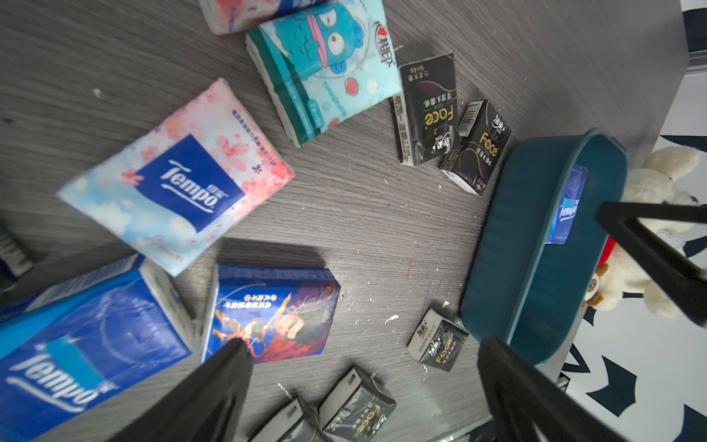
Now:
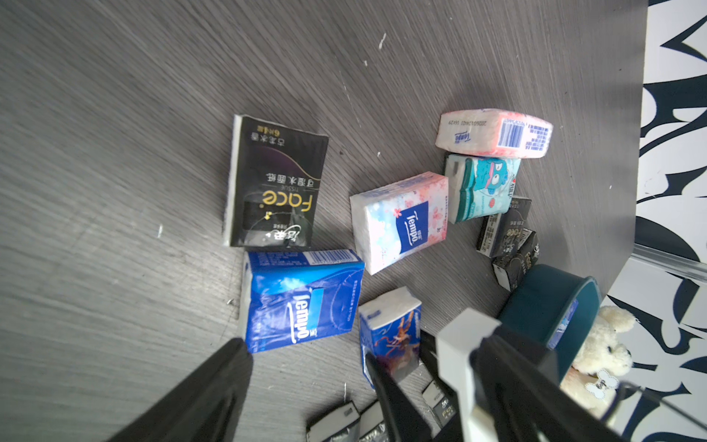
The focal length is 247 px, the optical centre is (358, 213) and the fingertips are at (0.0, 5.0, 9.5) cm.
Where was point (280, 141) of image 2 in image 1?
out of view
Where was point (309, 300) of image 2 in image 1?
[51, 358]
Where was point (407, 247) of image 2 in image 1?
[207, 218]
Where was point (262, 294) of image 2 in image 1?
out of view
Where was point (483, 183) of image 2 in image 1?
[314, 60]
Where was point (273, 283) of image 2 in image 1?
out of view
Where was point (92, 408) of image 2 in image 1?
out of view
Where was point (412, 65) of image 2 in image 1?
out of view
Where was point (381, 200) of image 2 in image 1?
[88, 170]
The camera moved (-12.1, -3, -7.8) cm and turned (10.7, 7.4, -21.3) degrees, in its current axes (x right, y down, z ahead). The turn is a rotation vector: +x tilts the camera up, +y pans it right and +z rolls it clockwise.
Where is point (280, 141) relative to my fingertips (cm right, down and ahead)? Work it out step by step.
Same point in image 1: out of view, so can't triangulate
Depth ≈ 12.4 cm
Right of the camera ≈ -4.0 cm
Down from the camera ≈ -3.4 cm
Offset = (right, down, depth) - fingertips = (-4.0, -3.4, 12.4) - (0.0, 5.0, 9.5) = (-4.0, -8.4, 2.9) cm
Between the fingers? no
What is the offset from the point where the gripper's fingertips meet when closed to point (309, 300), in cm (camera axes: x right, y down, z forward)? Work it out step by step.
Same point in image 1: (51, 358)
Lens distortion: small
Corrected for the turn = (51, 358) rotated by (-10.7, -7.4, 21.3) degrees = (-146, 290)
Parallax in x = -146 - 309 = -455 px
Pixels from centre = -146 - 358 = -504 px
Depth = (focal length × move right - pixels from centre × move ahead) / parallax = (247 × (-12.1) - (-504) × (-7.8)) / (-455) = (-2988.7 - 3931.2) / (-455) = -6919.9 / (-455) = 15.2 cm
Right of the camera ≈ -3.0 cm
Down from the camera ≈ 5.0 cm
Offset = (right, down, depth) - fingertips = (-3.0, 5.0, 15.2) - (0.0, 5.0, 9.5) = (-3.0, 0.0, 5.7) cm
Between the fingers? no
